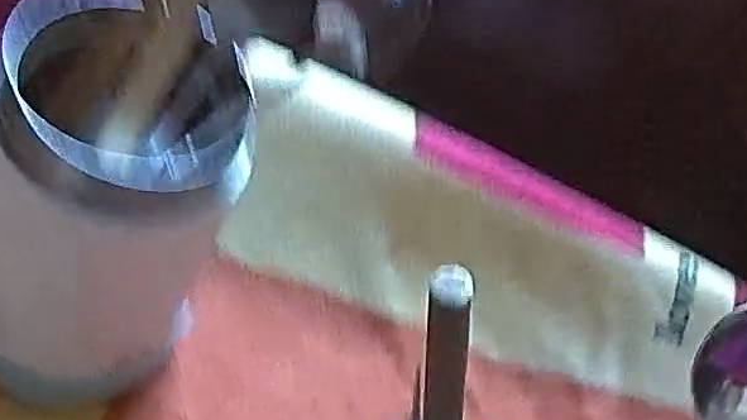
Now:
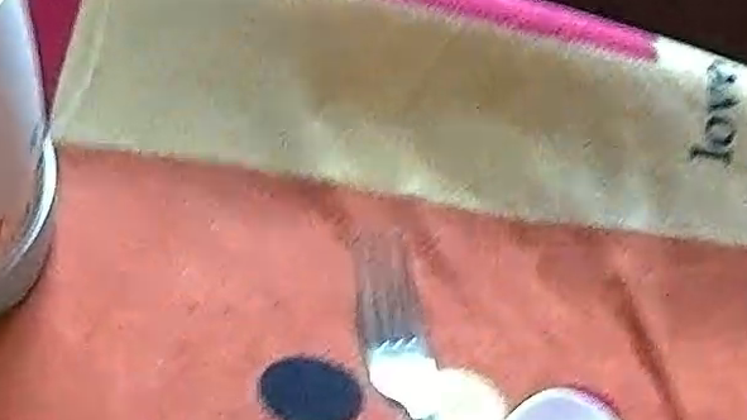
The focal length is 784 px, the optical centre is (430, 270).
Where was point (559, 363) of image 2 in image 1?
out of view
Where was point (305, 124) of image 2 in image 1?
[380, 266]
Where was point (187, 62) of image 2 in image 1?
[297, 196]
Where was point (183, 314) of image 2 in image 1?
[280, 412]
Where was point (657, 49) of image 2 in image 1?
[645, 245]
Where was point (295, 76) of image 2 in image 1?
[379, 225]
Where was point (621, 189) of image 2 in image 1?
[601, 354]
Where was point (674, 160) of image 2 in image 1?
[642, 336]
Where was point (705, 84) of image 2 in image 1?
[675, 280]
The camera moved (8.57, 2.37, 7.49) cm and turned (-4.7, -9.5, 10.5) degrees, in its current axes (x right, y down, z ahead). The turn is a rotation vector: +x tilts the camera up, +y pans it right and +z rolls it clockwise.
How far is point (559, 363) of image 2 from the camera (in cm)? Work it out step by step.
Same point in image 1: out of view, so can't triangulate
Estimated depth ≈ 30.0 cm
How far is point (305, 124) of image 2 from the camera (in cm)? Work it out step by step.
Same point in image 1: (380, 266)
Lens distortion: small
Corrected for the turn = (380, 266) rotated by (4.7, 9.5, -10.5) degrees = (504, 199)
Parallax in x = 504 - 305 = 199 px
Pixels from centre = 504 - 430 = 74 px
Depth = (focal length · move right - pixels from centre · move ahead) / parallax = (784 · 8.57 - 74 · 7.49) / 199 = (6718.88 - 554.26) / 199 = 6164.62 / 199 = 31.0 cm
